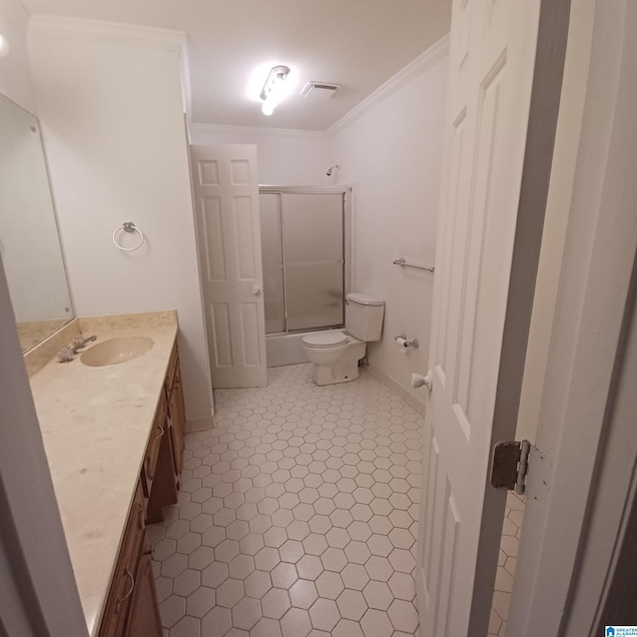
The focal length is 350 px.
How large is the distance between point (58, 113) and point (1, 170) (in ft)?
2.07

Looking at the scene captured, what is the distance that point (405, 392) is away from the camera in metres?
2.92

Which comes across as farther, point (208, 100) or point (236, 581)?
point (208, 100)

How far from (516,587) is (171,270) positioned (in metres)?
2.23

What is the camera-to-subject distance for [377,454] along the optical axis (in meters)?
2.25

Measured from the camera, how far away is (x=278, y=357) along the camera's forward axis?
12.2 feet

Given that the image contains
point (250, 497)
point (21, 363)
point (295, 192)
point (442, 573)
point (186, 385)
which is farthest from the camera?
point (295, 192)

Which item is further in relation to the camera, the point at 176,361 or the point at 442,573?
the point at 176,361

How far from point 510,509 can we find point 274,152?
12.5ft

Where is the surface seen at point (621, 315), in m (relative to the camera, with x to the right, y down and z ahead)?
(0.33, 0.00, 0.39)

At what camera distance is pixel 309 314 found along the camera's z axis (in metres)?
3.89

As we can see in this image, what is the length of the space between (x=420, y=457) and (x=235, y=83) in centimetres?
293

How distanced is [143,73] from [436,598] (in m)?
2.73

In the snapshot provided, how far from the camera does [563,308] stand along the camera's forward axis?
0.46m

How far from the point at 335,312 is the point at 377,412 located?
4.83 feet

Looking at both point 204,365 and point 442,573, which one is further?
point 204,365

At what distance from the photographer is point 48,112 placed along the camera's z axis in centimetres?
190

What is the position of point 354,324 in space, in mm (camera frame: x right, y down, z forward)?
(341, 53, 3387)

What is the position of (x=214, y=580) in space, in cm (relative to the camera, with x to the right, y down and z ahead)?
(-43, 109, 147)

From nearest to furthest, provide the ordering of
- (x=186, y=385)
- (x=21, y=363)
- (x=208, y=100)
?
(x=21, y=363)
(x=186, y=385)
(x=208, y=100)

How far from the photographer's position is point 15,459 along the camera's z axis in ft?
1.08

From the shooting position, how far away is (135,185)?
6.88 ft

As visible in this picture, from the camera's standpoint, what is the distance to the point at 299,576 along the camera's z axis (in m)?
1.48
